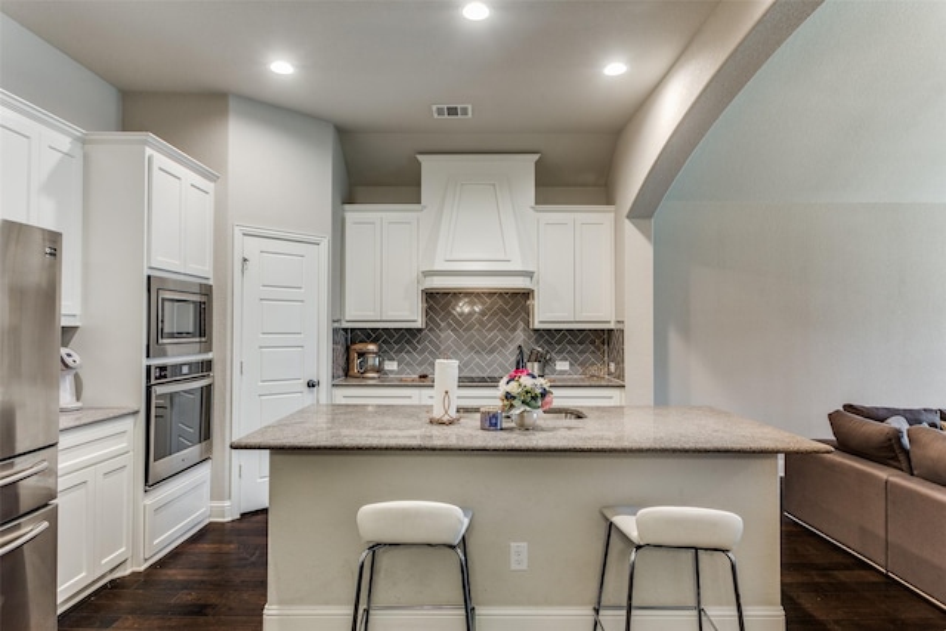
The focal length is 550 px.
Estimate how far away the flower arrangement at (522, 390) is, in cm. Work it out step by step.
Edge pixels: (498, 392), (552, 392)
Actual size ~ 25.0 cm
Size in pixels = 552 - 498 = 54 px
Depth = focal length * actual size / size in pixels = 550 * 25.0 / 54 = 254.6 cm
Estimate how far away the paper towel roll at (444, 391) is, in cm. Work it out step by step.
Edge pixels: (446, 358), (443, 423)
Actual size ~ 31.5 cm
Size in pixels = sqrt((446 - 443)**2 + (423 - 358)**2) = 65 px
Depth = focal length * actual size / size in pixels = 550 * 31.5 / 65 = 266.5 cm
